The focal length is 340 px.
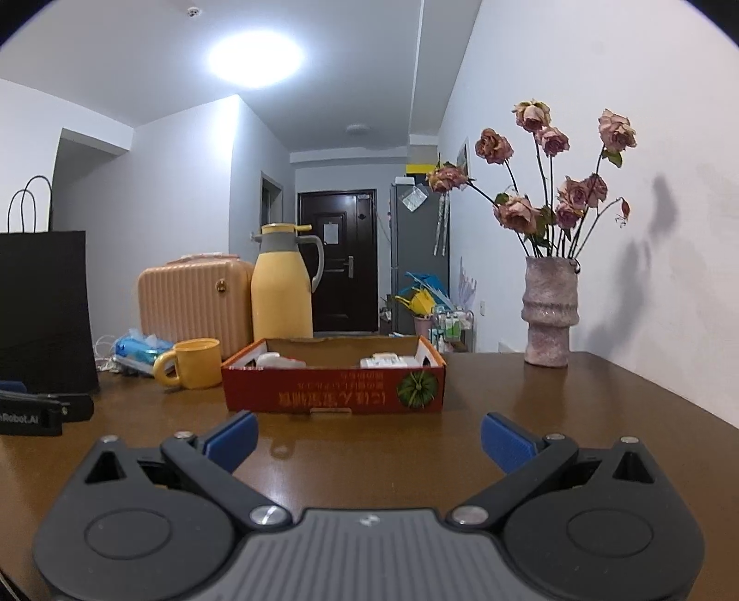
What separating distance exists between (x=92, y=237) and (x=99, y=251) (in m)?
0.224

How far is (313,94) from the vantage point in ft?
9.270

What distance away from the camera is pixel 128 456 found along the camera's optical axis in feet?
0.219

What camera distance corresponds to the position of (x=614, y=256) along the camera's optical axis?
693 mm

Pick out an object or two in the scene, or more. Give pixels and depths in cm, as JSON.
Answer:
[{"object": "shallow red cardboard box", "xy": [332, 393], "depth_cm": 48.4}, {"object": "yellow mug", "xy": [191, 363], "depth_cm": 57.4}, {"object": "yellow thermos jug", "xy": [281, 282], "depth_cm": 72.3}]

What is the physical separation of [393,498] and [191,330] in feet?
2.111

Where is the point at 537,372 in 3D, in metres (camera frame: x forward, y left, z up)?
(0.656, -0.348, -0.082)

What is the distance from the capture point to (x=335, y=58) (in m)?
2.202

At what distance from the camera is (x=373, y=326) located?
5.125 m

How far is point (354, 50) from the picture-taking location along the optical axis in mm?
2096

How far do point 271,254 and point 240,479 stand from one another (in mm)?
530

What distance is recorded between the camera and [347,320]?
512.3cm

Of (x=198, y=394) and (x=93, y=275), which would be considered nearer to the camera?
(x=198, y=394)

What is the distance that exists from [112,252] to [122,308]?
24.85 inches

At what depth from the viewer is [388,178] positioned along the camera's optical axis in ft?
15.491

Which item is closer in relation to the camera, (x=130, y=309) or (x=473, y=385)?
(x=473, y=385)

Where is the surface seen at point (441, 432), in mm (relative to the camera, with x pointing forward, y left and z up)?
(430, -92, -129)
